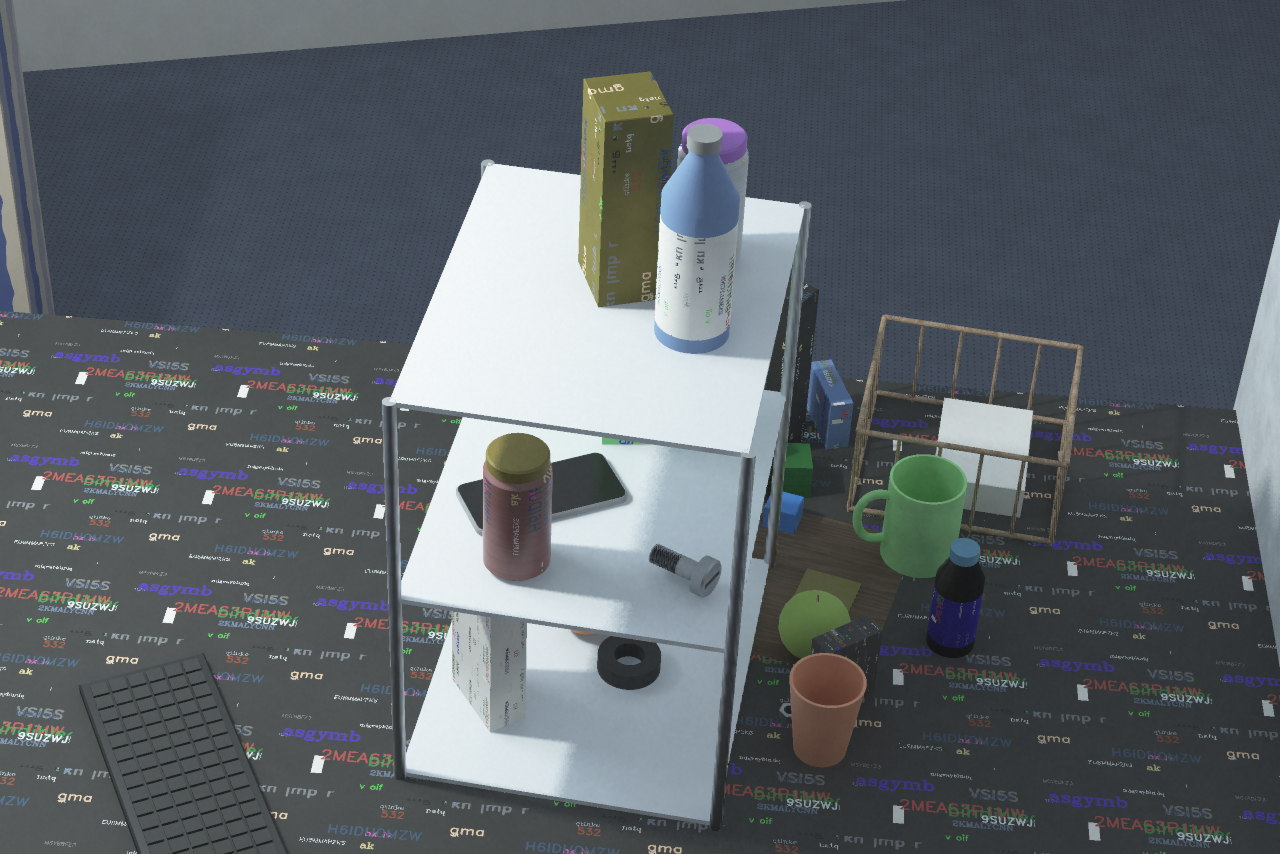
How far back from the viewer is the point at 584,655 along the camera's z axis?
2593 mm

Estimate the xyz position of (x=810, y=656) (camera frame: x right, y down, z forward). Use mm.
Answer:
(169, 228, 2476)

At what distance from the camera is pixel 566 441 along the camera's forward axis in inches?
98.26

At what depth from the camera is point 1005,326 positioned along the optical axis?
4397 millimetres

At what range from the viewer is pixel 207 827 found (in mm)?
2376

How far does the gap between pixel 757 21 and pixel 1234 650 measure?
2792 mm

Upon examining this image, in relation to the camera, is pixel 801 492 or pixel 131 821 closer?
pixel 131 821

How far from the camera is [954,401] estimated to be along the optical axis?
113.89 inches

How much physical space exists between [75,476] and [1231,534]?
4.252ft

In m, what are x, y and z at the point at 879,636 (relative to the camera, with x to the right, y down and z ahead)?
(0.242, 0.212, 2.521)

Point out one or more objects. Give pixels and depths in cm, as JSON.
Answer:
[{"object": "bolt", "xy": [689, 569], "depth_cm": 231.7}, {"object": "jar", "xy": [517, 507], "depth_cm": 226.8}]

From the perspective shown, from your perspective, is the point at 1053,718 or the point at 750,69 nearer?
the point at 1053,718

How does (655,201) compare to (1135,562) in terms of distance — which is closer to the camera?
(655,201)

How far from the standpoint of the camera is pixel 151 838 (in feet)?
7.75

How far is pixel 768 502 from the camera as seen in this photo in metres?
2.76

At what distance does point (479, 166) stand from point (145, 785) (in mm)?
2462

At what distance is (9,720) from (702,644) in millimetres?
728

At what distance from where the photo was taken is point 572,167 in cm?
473.5
